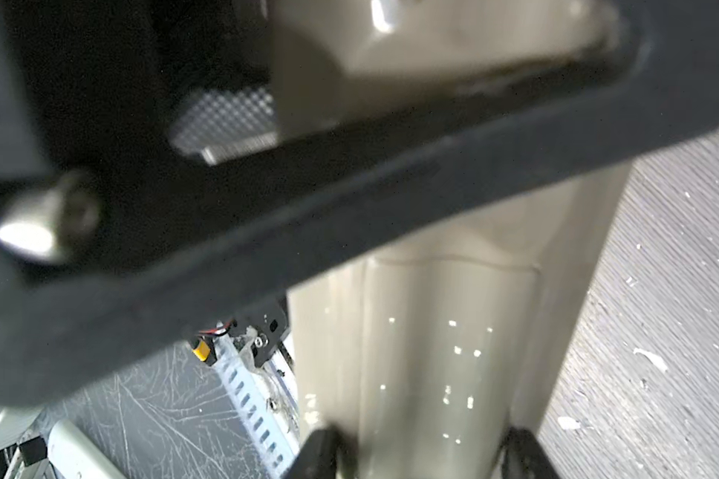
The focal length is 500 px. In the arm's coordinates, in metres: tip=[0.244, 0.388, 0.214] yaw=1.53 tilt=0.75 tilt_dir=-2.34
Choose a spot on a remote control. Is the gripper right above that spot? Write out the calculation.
Remote control: pixel (437, 350)
Going straight down, the gripper lands at: (417, 455)
Gap right in the picture ≈ 0.014 m
Gap up in the picture ≈ 0.026 m
Picture right, in the arm's axes = (cos(yaw), sin(yaw)) = (cos(1.53), sin(1.53)) = (0.041, 0.999)
Picture up, in the arm's axes = (-sin(yaw), cos(yaw)) = (-0.999, 0.041)
Move = gap right × picture right + gap up × picture up = 0.014 × (0.041, 0.999) + 0.026 × (-0.999, 0.041) = (-0.025, 0.015) m
Goal = tip + move = (0.244, 0.388) + (-0.025, 0.015) = (0.219, 0.403) m
Length of the move = √((-0.025)² + 0.015²) = 0.029 m
Lined up (within 0.02 m)? 0.029 ≥ 0.02, so no
